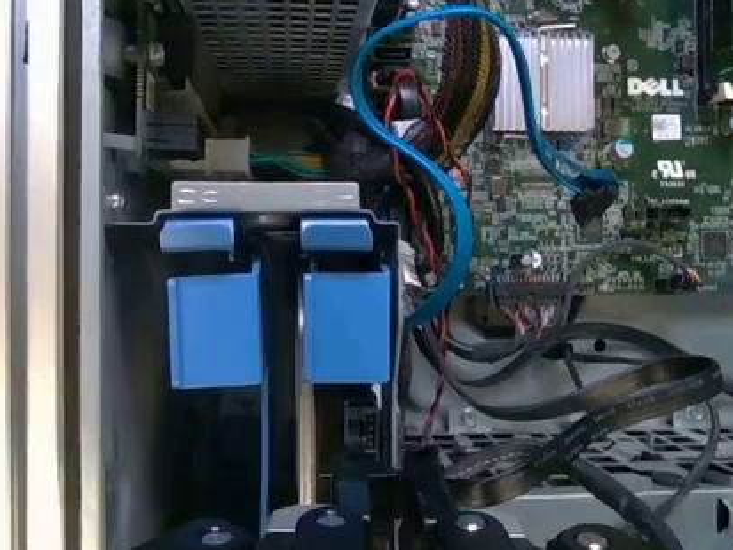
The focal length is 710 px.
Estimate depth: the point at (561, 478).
25 cm
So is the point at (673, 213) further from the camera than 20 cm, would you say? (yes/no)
yes
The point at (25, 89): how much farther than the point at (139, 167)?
13 cm
